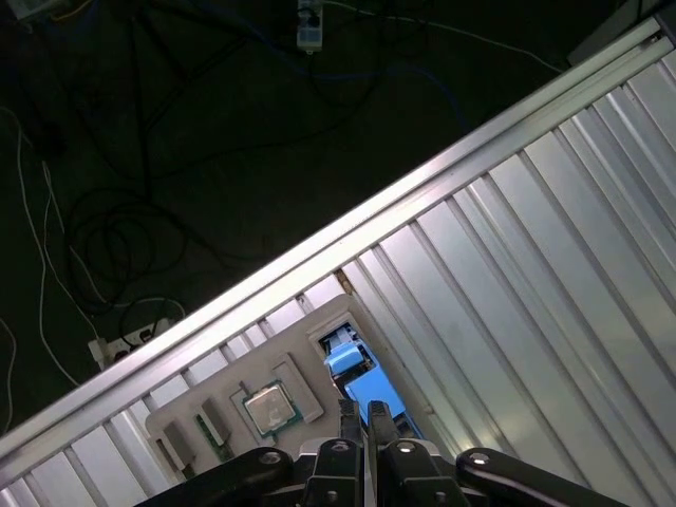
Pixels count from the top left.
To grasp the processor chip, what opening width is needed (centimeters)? approximately 3.3 centimeters
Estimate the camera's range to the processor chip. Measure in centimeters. approximately 34.1 centimeters
